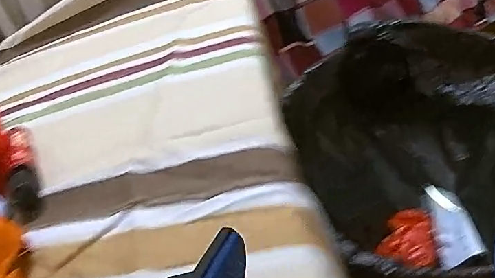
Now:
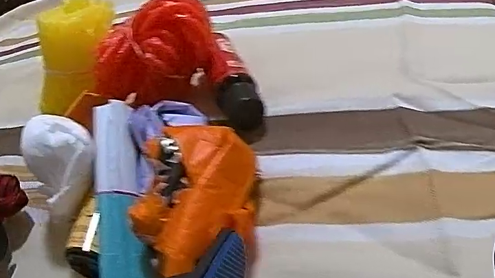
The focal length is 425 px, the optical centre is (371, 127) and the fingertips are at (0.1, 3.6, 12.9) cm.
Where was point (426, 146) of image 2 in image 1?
[142, 205]
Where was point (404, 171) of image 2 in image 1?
[118, 232]
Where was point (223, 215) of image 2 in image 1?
out of view
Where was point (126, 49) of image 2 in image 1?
out of view
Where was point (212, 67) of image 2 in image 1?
[3, 161]
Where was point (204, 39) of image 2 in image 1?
out of view
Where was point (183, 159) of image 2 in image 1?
out of view
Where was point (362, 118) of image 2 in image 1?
[106, 186]
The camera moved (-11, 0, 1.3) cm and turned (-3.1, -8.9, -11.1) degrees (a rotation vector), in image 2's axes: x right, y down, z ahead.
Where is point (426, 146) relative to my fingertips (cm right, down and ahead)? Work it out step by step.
Same point in image 1: (142, 205)
Lens distortion: too large to triangulate
Estimated depth: about 18.5 cm
Right of the camera = (x - centre x) * depth / focal length = (426 - 371) * 18.5 / 425 = 2.4 cm
Down from the camera = (y - centre y) * depth / focal length = (146 - 127) * 18.5 / 425 = 0.8 cm
Offset = (right, down, depth) - fingertips = (2.4, 0.8, 18.5) - (0.1, 3.6, 12.9) = (2.3, -2.8, 5.6) cm
Between the fingers? no
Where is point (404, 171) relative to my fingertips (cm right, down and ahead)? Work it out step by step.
Same point in image 1: (118, 232)
Lens distortion: too large to triangulate
Estimated depth: about 17.6 cm
Right of the camera = (x - centre x) * depth / focal length = (404 - 371) * 17.6 / 425 = 1.4 cm
Down from the camera = (y - centre y) * depth / focal length = (171 - 127) * 17.6 / 425 = 1.8 cm
Offset = (right, down, depth) - fingertips = (1.4, 1.8, 17.6) - (0.1, 3.6, 12.9) = (1.3, -1.8, 4.7) cm
Between the fingers? no
